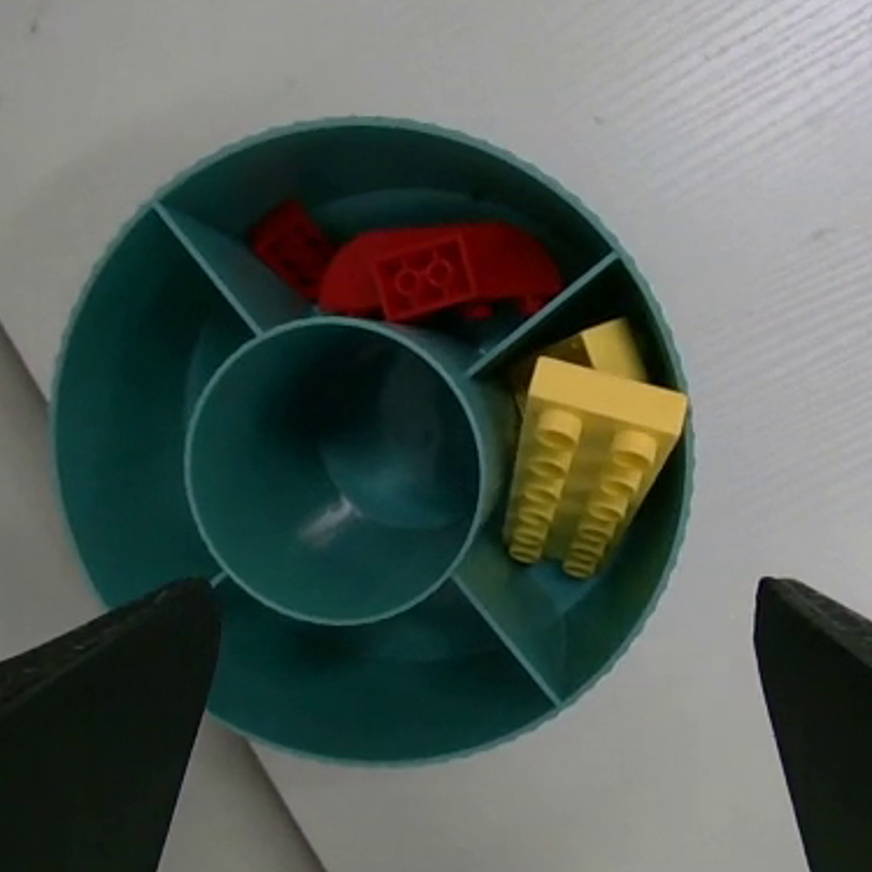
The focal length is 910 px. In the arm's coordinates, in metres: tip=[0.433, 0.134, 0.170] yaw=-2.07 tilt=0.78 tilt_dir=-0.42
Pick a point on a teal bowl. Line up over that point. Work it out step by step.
Teal bowl: pixel (282, 452)
Spot straight below the gripper: (519, 525)
Offset right in the picture ≈ -0.065 m
Offset up in the picture ≈ 0.019 m
Picture right, in the arm's axes = (cos(yaw), sin(yaw)) = (cos(-2.07), sin(-2.07)) = (-0.479, -0.878)
Picture up, in the arm's axes = (-sin(yaw), cos(yaw)) = (0.878, -0.479)
Move = offset right × picture right + offset up × picture up = -0.065 × (-0.479, -0.878) + 0.019 × (0.878, -0.479) = (0.048, 0.048) m
New position = tip + move = (0.433, 0.134) + (0.048, 0.048) = (0.481, 0.182) m
Length of the move = √(0.048² + 0.048²) = 0.068 m
Lined up already (within 0.02 m)? 0.068 ≥ 0.02, so no
